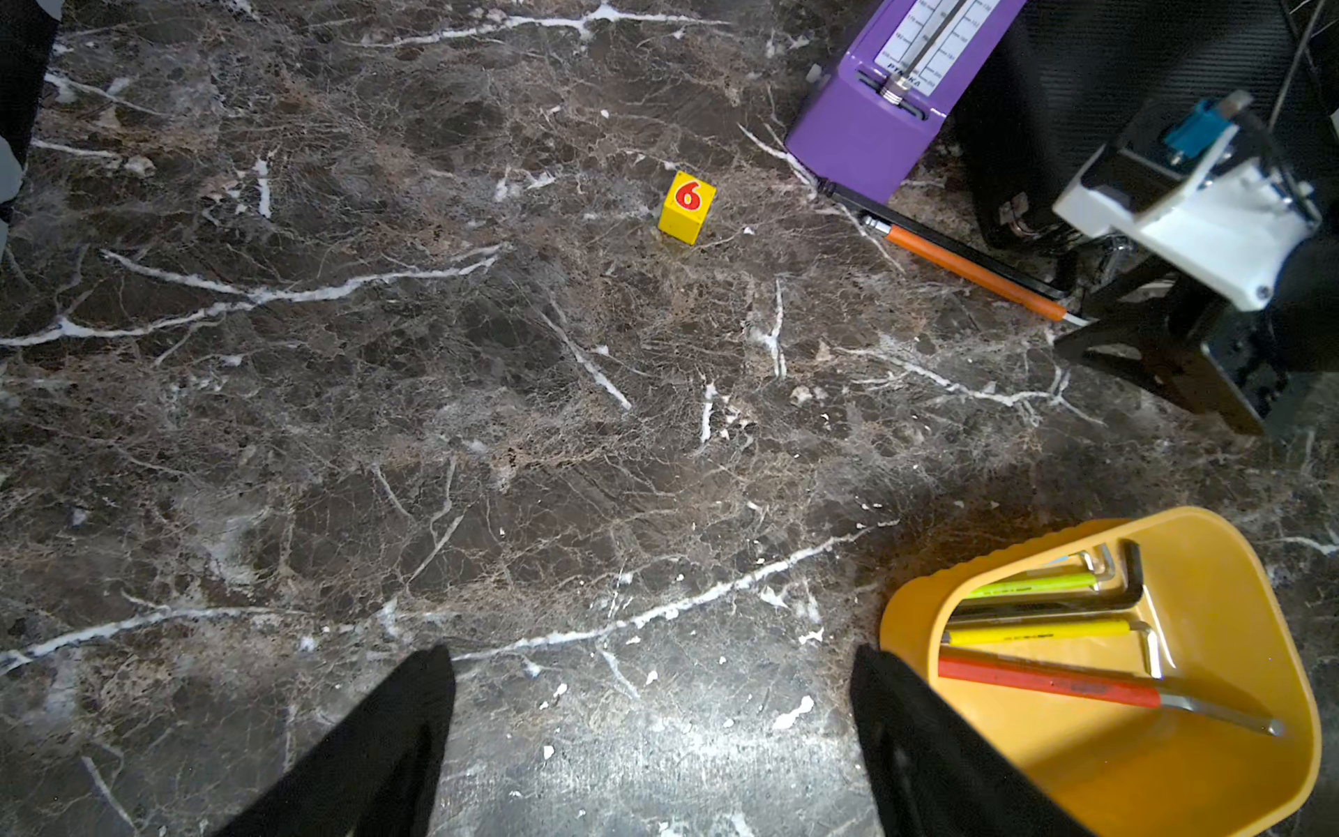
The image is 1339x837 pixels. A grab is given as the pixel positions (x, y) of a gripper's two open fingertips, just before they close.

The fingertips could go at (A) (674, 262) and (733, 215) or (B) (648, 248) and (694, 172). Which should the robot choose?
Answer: B

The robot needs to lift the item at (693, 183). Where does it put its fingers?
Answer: [[651, 201], [715, 231]]

